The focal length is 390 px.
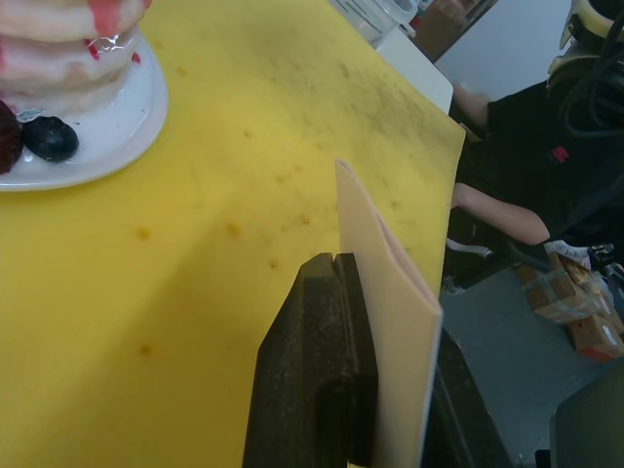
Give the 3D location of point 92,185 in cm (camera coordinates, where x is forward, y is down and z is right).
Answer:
(12.0, -1.4, -6.9)

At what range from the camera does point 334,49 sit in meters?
0.298

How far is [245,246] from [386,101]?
21.1 cm

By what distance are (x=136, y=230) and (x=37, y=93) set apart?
0.146ft

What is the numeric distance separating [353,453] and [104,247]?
89 mm

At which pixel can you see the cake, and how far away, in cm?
(58, 38), 9.3 cm

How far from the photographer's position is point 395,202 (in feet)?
0.755

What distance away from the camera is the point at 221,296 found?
0.125 m

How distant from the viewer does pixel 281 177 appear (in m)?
0.178

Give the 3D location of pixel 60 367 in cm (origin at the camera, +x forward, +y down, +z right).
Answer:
(8.9, 3.2, -6.0)

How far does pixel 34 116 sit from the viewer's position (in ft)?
0.334

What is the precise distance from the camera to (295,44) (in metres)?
0.262

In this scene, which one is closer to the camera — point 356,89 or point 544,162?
point 356,89

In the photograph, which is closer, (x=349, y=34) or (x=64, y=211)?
(x=64, y=211)

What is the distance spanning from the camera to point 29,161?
0.331ft

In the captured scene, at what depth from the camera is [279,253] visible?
0.152m

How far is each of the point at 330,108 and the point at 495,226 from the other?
80.6 cm

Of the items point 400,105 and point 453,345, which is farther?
point 400,105
